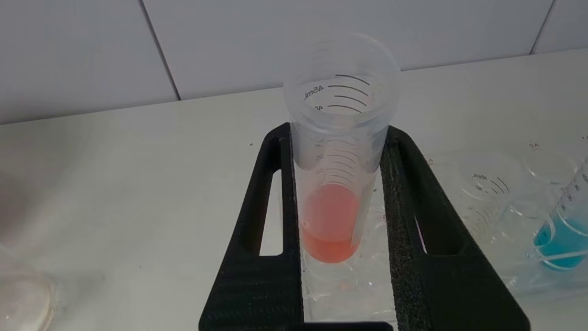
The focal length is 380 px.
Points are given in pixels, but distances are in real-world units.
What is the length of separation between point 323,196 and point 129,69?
33.0 cm

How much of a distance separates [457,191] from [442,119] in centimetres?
8.7

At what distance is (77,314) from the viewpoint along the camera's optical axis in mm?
283

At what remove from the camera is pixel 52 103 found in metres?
0.404

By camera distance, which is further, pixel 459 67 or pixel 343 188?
pixel 459 67

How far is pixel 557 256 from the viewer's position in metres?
0.234

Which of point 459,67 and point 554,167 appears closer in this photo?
point 554,167

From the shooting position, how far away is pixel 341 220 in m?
0.136

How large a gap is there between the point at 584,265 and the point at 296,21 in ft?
1.023

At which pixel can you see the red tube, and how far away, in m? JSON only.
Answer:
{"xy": [333, 176], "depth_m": 0.117}

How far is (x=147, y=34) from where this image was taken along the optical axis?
1.177 ft

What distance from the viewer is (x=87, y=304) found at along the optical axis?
287mm

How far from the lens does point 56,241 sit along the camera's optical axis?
0.321m

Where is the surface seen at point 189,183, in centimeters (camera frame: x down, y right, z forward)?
(1.6, -9.3, 34.8)

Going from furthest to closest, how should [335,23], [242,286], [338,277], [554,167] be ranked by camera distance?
[335,23], [554,167], [338,277], [242,286]

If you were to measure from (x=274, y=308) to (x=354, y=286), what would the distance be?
0.711 feet

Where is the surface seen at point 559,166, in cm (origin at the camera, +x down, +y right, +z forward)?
(0.1, 23.4, 32.8)

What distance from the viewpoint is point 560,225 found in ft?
0.722
